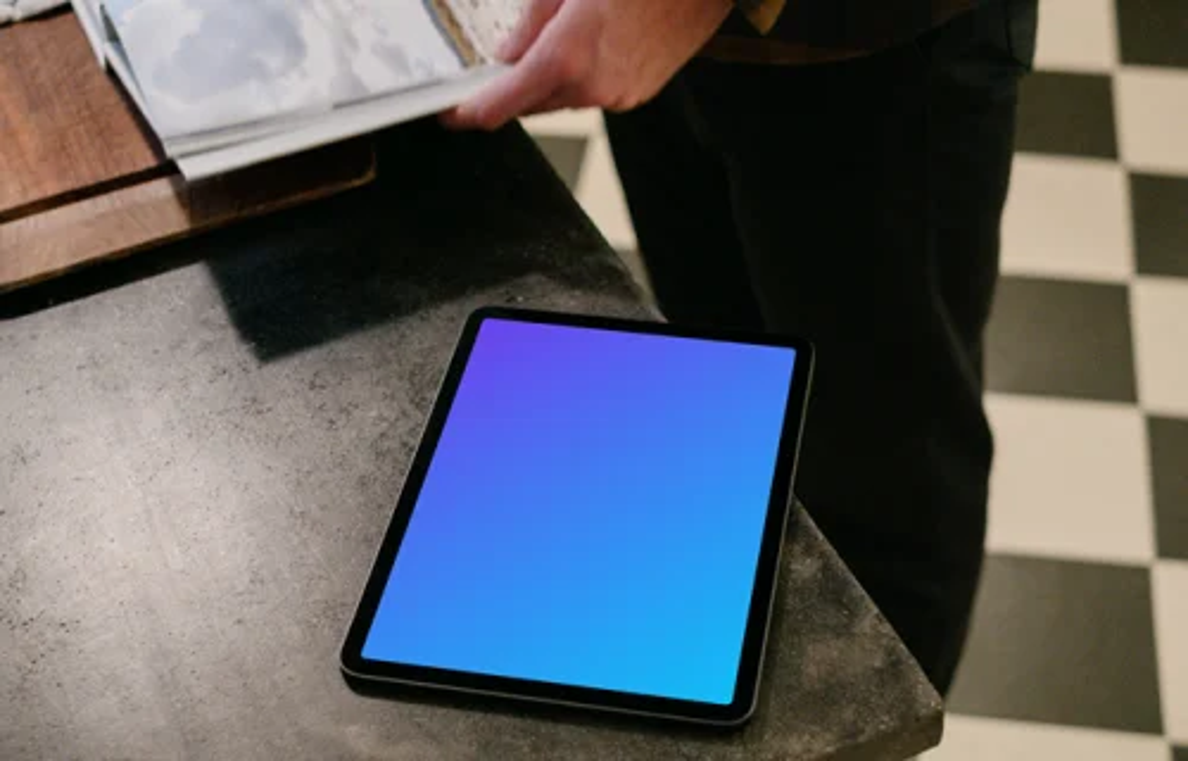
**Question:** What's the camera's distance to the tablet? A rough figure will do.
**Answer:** Depth: 104 centimetres.

